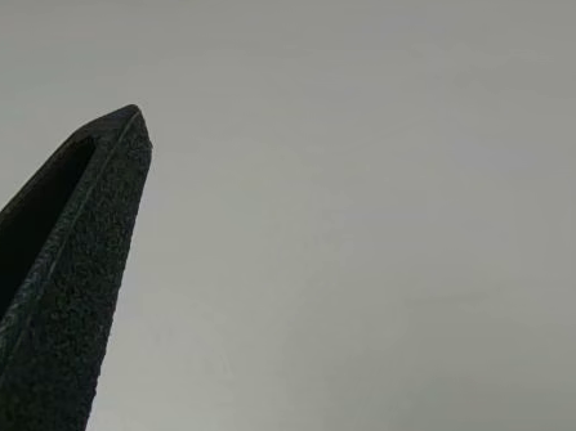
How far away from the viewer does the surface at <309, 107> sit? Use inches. approximately 13.5in
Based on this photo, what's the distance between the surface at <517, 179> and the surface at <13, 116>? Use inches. approximately 8.0in
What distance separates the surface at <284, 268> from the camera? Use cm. approximately 28.5cm
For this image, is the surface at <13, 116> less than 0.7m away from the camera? yep
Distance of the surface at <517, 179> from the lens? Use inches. approximately 12.0in
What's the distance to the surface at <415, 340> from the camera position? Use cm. approximately 25.9cm
